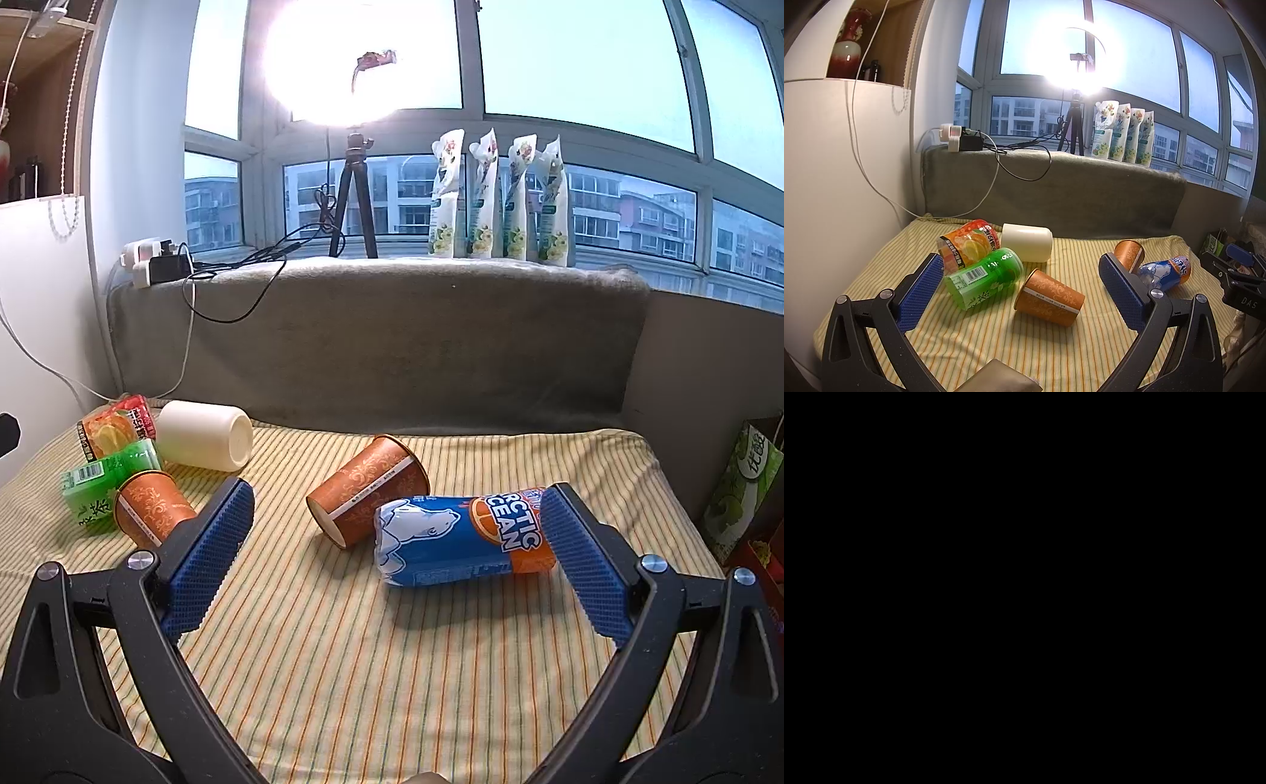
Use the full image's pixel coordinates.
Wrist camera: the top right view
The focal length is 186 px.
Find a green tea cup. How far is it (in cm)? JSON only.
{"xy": [984, 277], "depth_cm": 24.9}
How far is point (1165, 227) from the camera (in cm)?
50.2
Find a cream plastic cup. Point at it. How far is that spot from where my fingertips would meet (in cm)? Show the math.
Where the fingertips would meet: pixel (1021, 248), depth ≈ 13.1 cm
Cream plastic cup: pixel (1026, 242), depth ≈ 34.2 cm
Ahead = object depth - fingertip depth = 34.2 - 13.1 = 21.1 cm
Right of the fingertips ≈ 1.0 cm
Down from the fingertips ≈ 4.4 cm
Distance = sqrt(ahead^2 + right^2 + down^2) = sqrt(21.1^2 + 1.0^2 + 4.4^2) = 21.6 cm
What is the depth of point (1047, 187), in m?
0.479
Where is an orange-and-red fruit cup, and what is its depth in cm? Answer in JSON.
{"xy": [969, 242], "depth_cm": 29.7}
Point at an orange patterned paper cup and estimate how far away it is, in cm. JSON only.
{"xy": [1049, 297], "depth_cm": 21.9}
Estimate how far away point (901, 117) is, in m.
0.409
